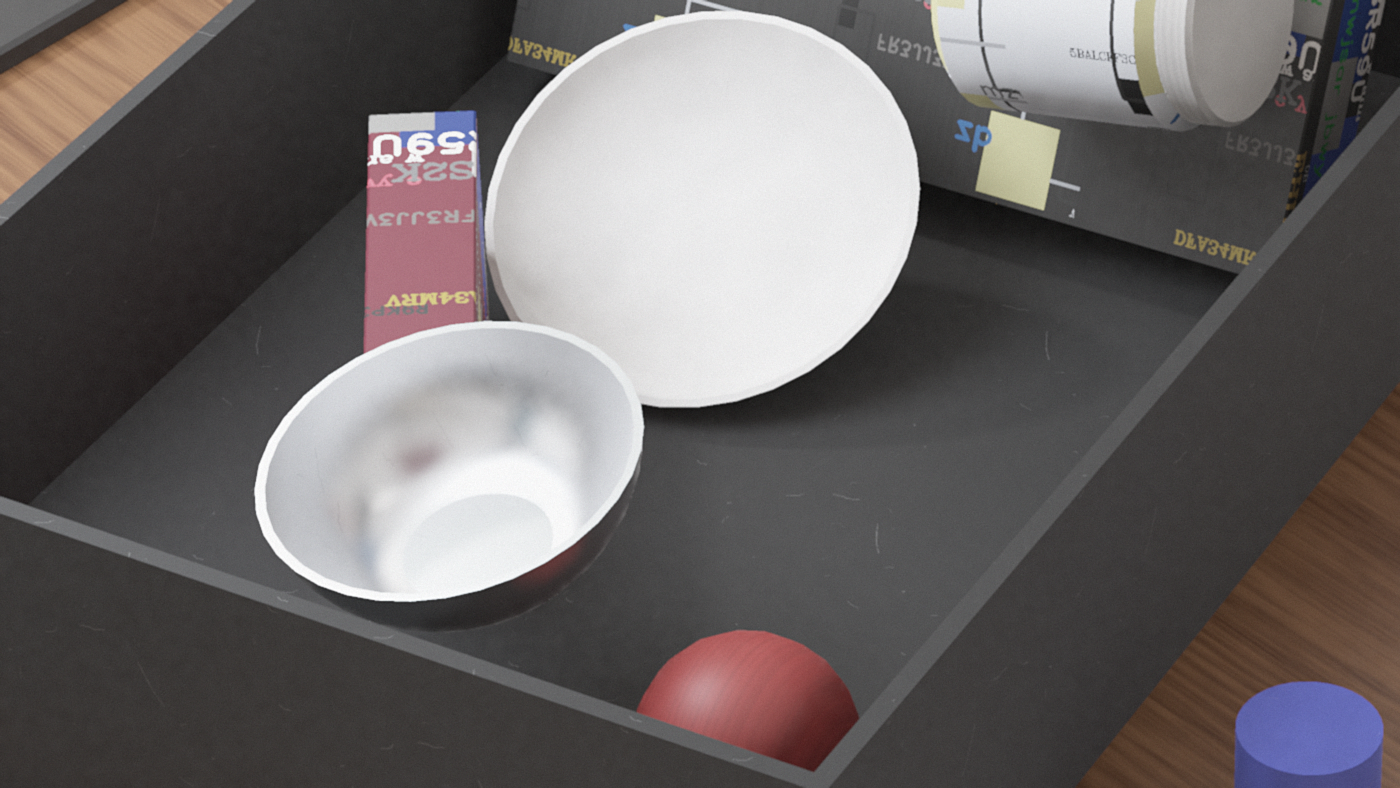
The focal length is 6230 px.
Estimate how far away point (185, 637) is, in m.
1.971
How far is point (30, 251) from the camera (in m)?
2.137
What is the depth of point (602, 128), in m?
2.275
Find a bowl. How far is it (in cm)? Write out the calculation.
Location: (453, 475)
Edges: (270, 543), (641, 414)
Apparent span = sqrt((641 - 270)^2 + (543 - 414)^2) = 393 px
Physical span ≈ 12.7 cm
Distance from the camera = focal length * physical span / apparent span = 6230 * 12.7 / 393 = 201.3 cm
